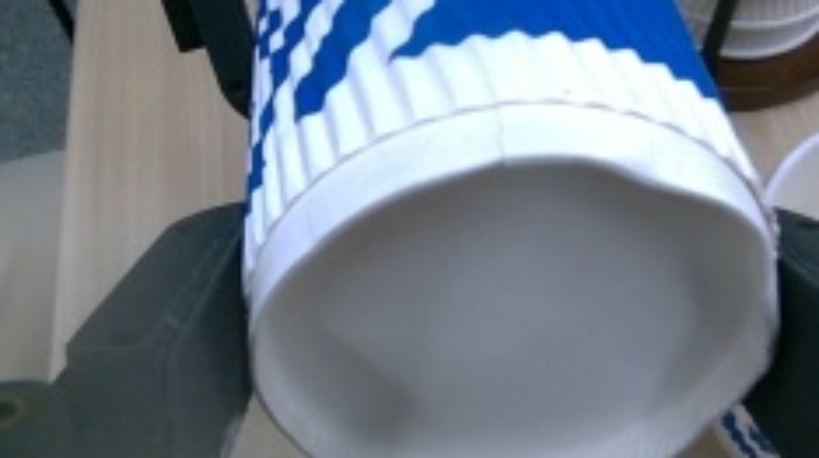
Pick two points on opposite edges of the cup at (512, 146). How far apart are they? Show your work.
Actual span ~ 4.9 cm
Edge pixels: (253, 146), (740, 146)
Span in the image = 740 - 253 = 487 px
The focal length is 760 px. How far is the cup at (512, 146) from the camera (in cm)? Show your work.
Distance from the camera = focal length * actual span / span in the image = 760 * 4.9 / 487 = 7.6 cm
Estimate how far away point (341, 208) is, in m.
0.067
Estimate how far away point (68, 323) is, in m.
0.259
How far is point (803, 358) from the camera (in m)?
0.081
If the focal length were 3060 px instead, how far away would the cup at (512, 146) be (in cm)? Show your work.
Distance from the camera = focal length * actual span / span in the image = 3060 * 4.9 / 487 = 30.8 cm
